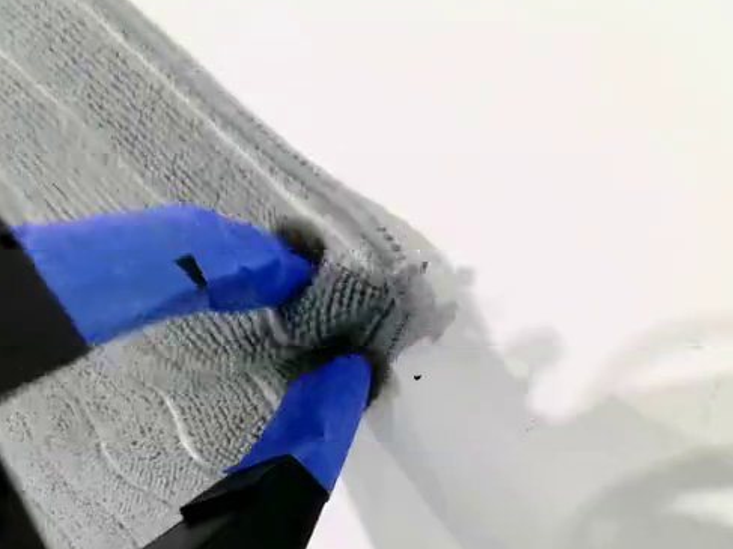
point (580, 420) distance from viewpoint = 0.127 metres.
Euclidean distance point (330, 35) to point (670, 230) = 0.071 metres.
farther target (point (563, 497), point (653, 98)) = Point (563, 497).
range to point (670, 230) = 0.112 metres.
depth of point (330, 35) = 0.130 metres.
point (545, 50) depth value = 0.112 metres.
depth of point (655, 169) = 0.110 metres.
